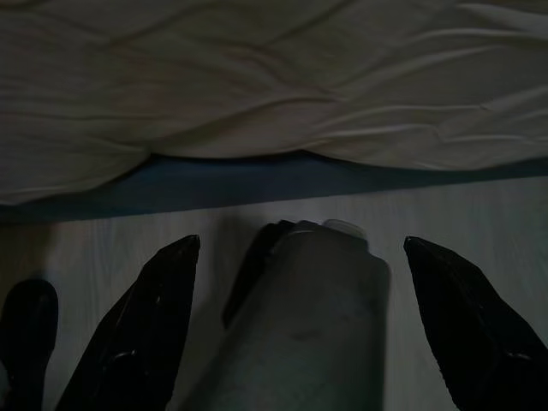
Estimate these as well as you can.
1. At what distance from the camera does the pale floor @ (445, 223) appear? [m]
0.551
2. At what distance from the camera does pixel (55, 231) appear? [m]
0.513
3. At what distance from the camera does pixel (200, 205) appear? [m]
0.496
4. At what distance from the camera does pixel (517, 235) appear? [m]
0.556
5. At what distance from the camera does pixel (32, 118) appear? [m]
0.171
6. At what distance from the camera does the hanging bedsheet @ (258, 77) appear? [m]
0.162
